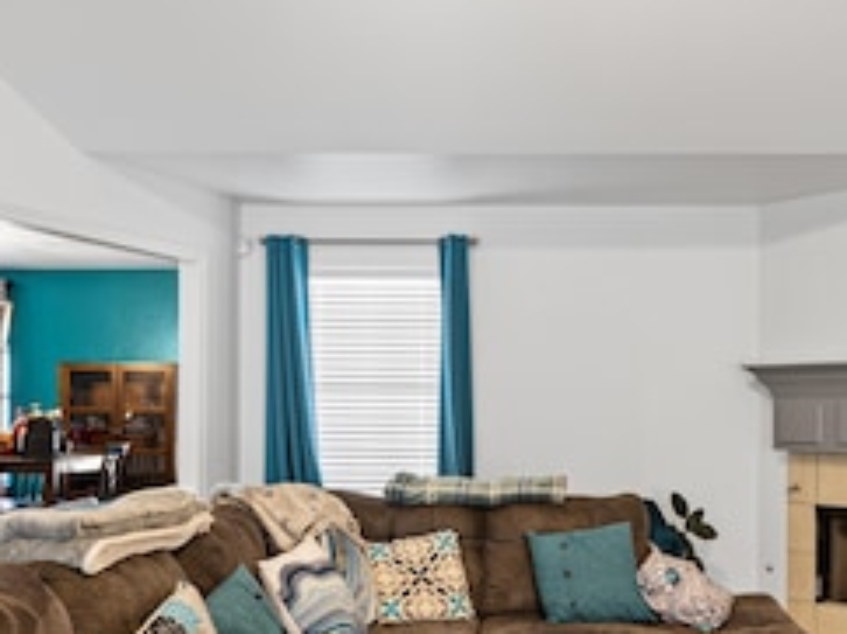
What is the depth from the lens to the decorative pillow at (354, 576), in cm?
384.5
